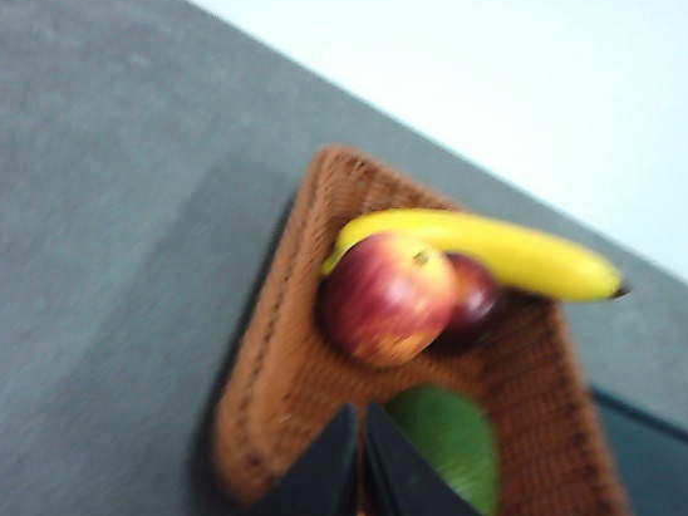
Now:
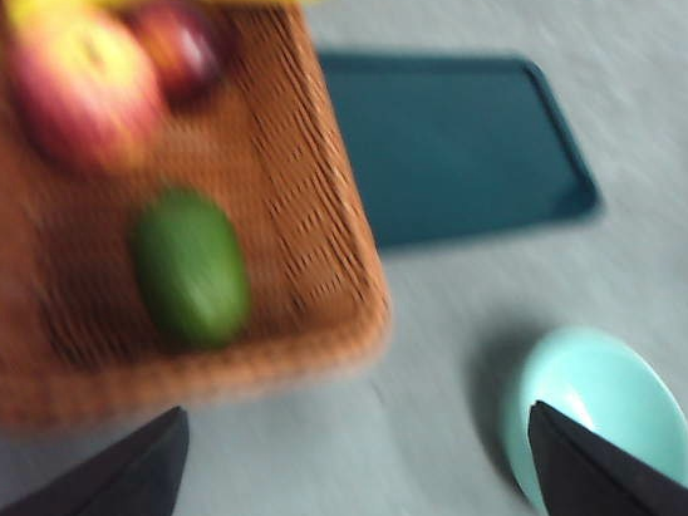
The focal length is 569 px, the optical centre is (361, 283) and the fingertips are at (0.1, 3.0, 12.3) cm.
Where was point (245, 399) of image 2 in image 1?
out of view
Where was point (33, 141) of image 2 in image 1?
[325, 326]
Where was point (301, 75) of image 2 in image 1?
[560, 361]
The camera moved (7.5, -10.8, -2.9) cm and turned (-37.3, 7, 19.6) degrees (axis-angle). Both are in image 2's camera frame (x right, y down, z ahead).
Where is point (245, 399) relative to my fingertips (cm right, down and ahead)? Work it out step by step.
Same point in image 1: out of view, so can't triangulate
Depth ~ 31.6 cm
Right of the camera = (x - centre x) * depth / focal length = (245 - 361) * 31.6 / 569 = -6.4 cm
Down from the camera = (y - centre y) * depth / focal length = (399 - 283) * 31.6 / 569 = 6.4 cm
From the fingertips = (right, down, depth) - fingertips = (-6.4, 6.4, 31.6) - (0.1, 3.0, 12.3) = (-6.5, 3.4, 19.3) cm
Is that point where the fingertips would close? no
